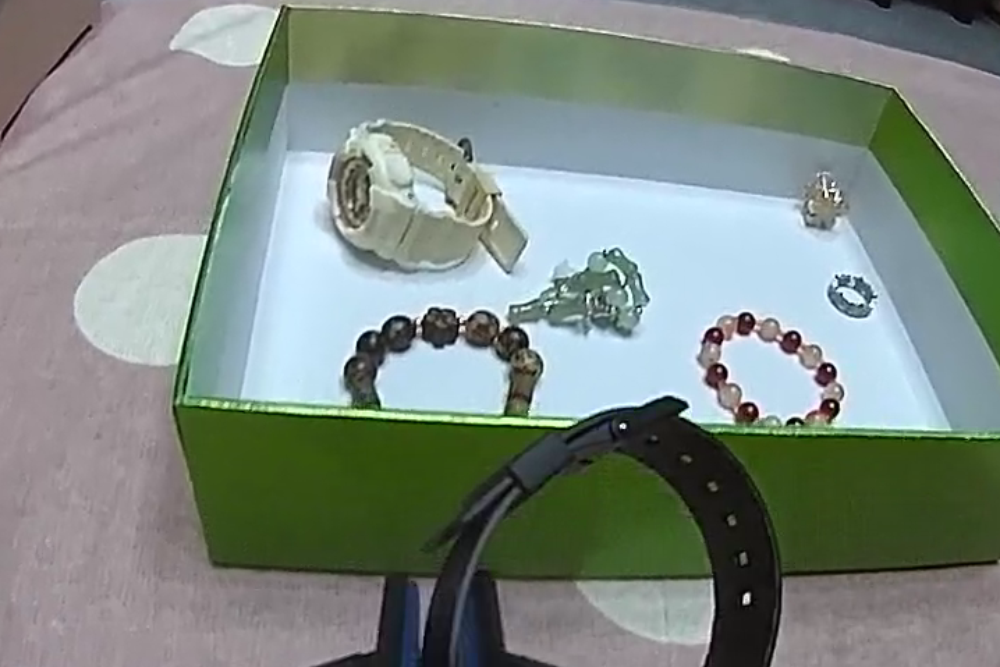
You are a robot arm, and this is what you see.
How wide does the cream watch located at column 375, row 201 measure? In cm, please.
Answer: It's about 8.0cm across.
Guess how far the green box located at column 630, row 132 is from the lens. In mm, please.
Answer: It's 359mm away.
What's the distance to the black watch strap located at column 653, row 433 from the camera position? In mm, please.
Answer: About 134mm.
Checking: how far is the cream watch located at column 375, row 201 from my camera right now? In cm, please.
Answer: Roughly 29.9cm.
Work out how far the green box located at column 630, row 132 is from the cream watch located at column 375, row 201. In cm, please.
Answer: It comes to 13.0cm.
